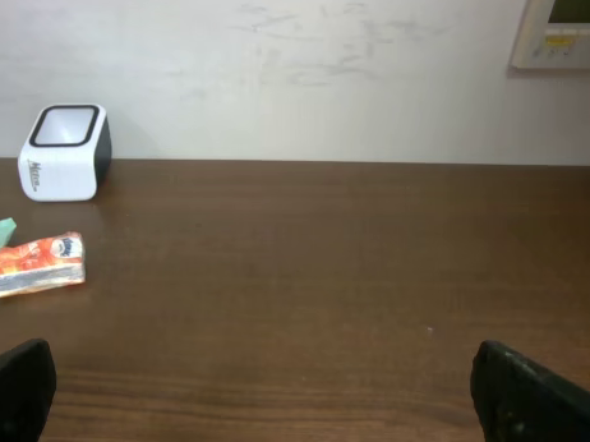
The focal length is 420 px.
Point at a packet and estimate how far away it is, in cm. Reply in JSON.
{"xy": [36, 267], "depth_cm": 35.5}
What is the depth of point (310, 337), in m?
0.32
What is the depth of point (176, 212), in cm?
49.2
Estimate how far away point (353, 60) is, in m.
0.56
